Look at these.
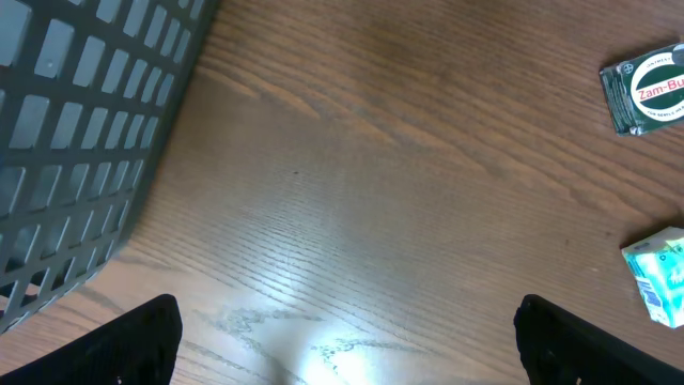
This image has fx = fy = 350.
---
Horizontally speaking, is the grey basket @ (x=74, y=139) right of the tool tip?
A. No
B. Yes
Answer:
A
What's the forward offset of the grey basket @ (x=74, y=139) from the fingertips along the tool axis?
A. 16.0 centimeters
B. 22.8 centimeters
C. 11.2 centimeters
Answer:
C
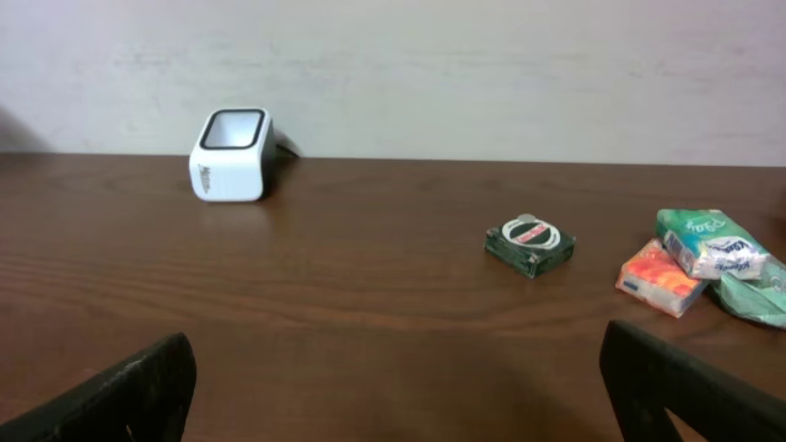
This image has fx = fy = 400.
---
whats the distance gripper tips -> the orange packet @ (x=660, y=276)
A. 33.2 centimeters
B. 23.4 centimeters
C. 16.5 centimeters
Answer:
A
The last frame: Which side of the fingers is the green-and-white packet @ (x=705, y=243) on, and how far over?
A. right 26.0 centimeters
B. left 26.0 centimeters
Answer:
A
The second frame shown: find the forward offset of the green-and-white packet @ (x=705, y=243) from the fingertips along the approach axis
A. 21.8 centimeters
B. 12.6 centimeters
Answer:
A
